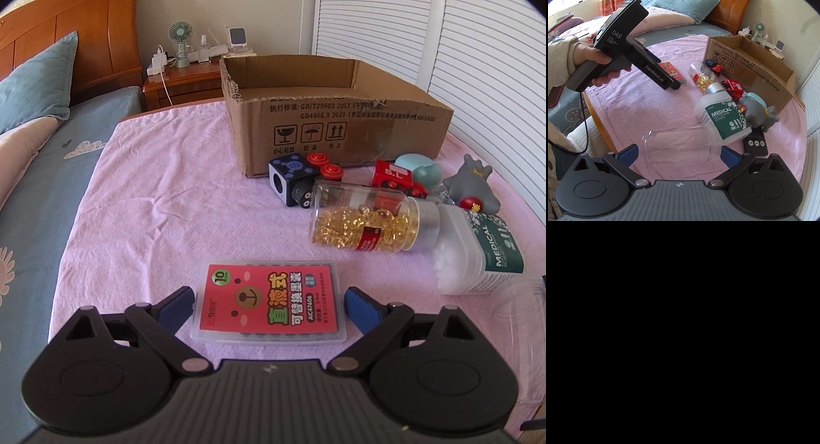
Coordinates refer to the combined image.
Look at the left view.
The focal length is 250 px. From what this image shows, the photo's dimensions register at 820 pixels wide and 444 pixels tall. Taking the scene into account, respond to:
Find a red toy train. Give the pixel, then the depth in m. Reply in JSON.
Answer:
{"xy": [396, 177], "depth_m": 0.196}

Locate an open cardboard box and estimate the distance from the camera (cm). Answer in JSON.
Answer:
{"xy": [328, 116], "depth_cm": 19.8}

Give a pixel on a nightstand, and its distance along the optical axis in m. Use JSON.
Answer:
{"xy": [184, 79], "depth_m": 0.719}

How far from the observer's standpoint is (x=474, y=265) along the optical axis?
122 mm

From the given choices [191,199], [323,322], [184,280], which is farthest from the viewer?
[191,199]

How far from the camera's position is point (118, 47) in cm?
66.4

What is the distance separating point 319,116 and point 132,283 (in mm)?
196

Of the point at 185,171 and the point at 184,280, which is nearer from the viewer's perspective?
the point at 184,280

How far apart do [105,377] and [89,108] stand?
956mm

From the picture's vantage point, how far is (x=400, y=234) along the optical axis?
155 mm

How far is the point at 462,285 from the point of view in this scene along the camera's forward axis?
131 mm

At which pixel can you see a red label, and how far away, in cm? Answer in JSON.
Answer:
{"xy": [269, 302], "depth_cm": 14.3}

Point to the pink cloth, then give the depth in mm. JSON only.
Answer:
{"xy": [164, 204], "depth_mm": 209}

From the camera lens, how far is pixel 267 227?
0.634ft

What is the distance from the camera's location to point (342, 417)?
4.2 centimetres

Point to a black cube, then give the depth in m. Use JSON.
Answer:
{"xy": [289, 177], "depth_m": 0.190}

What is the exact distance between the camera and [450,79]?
438 mm

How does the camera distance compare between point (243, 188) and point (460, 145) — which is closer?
point (243, 188)

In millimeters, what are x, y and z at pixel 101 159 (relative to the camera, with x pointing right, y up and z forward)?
(-219, 91, 268)

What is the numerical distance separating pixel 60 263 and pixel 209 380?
20.3 centimetres

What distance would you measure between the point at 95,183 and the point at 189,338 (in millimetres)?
212

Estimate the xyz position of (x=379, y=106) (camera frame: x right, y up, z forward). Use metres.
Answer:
(0.101, 0.113, 0.200)

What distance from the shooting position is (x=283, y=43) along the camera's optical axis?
3.456 ft
